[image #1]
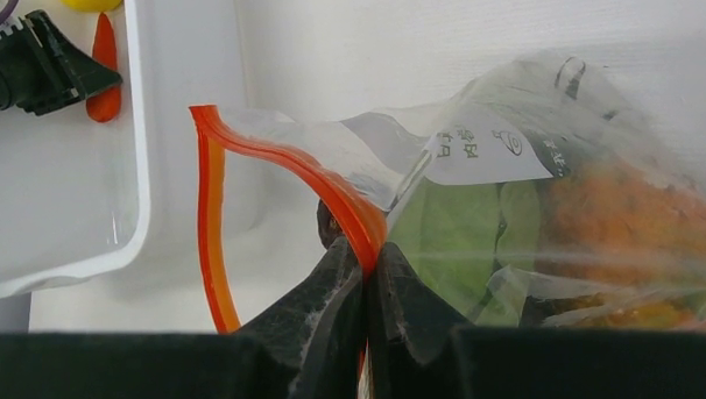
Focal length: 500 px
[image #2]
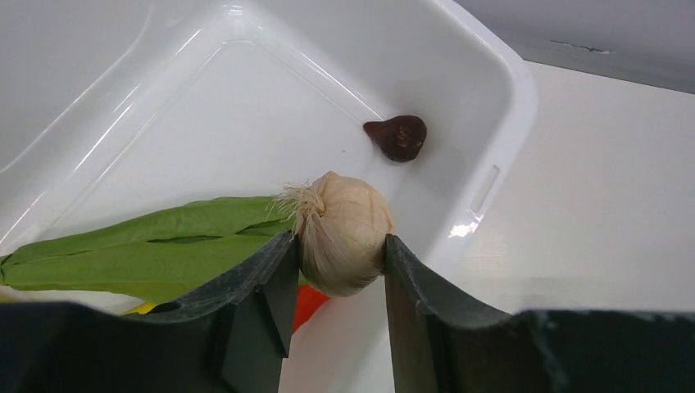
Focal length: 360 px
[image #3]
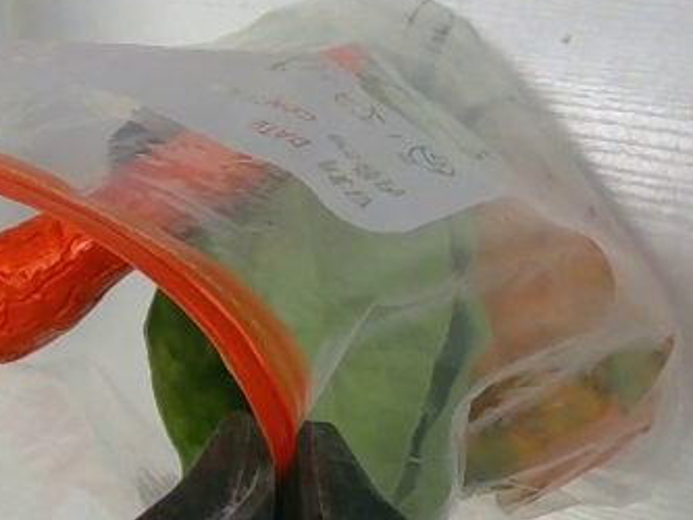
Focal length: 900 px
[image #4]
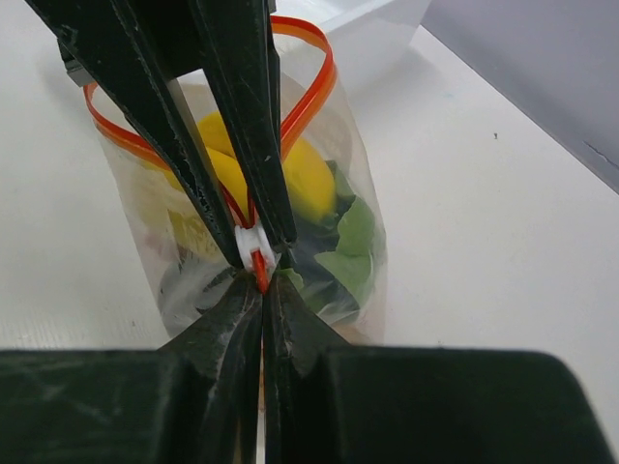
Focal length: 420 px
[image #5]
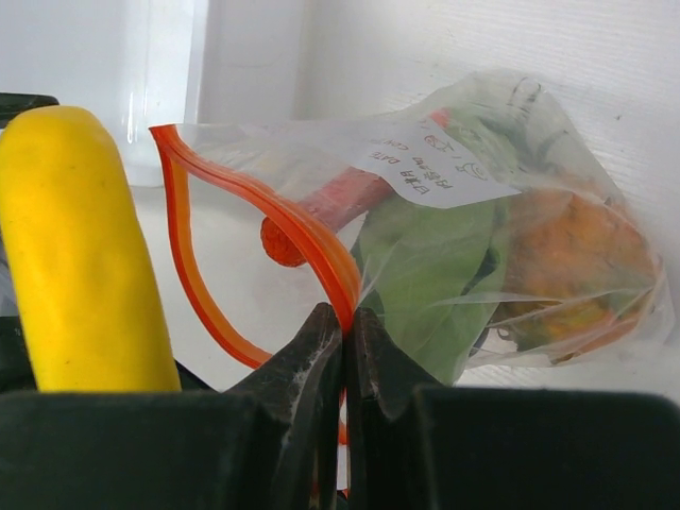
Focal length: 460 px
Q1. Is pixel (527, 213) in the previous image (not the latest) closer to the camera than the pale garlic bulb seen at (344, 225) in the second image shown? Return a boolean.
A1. False

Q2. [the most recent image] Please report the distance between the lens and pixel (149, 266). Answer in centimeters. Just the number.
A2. 13.5

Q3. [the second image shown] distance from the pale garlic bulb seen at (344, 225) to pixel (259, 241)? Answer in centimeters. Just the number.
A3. 17.2

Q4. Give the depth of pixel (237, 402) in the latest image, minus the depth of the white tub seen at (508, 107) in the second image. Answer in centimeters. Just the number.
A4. -22.4

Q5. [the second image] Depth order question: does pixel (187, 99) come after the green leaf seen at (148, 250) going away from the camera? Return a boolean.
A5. True

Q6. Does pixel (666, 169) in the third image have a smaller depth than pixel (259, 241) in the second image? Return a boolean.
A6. False

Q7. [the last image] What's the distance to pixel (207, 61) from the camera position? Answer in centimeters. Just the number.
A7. 31.5

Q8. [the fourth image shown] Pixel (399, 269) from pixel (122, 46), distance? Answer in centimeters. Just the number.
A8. 35.7

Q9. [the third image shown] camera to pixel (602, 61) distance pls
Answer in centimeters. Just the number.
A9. 33.8

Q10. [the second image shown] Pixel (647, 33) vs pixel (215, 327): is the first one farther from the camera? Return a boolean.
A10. True

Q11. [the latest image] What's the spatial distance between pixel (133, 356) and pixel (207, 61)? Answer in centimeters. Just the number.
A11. 25.3

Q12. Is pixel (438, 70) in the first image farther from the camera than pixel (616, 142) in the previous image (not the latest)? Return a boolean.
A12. False

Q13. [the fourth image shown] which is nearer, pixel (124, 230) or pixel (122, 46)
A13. pixel (122, 46)

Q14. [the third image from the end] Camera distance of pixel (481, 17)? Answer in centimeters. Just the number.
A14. 35.5

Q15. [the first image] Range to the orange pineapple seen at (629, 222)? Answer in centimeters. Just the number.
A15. 29.2

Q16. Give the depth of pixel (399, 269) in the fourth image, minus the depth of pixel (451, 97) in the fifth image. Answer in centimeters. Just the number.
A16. 6.8

